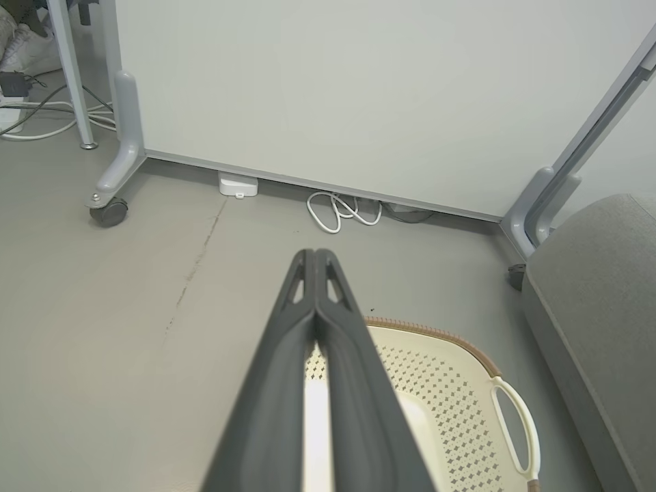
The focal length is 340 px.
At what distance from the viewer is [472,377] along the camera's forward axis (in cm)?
45.5

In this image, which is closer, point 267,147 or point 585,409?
point 585,409

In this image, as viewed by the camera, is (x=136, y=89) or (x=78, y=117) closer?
(x=136, y=89)

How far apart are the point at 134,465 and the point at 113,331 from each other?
0.199m

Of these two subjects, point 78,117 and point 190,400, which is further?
point 78,117

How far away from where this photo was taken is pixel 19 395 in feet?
1.380

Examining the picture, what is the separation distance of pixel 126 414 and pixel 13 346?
0.662 ft

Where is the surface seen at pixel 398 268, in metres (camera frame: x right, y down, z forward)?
(0.159, 0.051, 0.762)

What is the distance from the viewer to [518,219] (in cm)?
87.3

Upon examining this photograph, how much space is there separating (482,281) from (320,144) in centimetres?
49.7

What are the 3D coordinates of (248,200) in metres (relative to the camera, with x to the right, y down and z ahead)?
(-0.194, -0.112, 0.814)

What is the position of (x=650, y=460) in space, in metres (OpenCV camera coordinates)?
(0.387, 0.258, 0.386)

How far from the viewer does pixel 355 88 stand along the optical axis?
650 millimetres

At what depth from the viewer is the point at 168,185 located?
78.2 cm

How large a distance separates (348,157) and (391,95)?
162 millimetres

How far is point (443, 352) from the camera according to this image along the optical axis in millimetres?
472

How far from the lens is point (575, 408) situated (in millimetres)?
518

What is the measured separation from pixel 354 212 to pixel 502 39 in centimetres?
46.9

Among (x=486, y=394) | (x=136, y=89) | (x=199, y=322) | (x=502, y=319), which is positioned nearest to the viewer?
(x=486, y=394)

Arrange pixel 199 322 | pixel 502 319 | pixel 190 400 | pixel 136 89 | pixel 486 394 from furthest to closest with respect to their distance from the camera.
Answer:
pixel 502 319, pixel 136 89, pixel 199 322, pixel 190 400, pixel 486 394

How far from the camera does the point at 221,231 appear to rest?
719mm

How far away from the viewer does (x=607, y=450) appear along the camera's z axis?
0.443 m

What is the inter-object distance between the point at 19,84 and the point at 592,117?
1454 millimetres
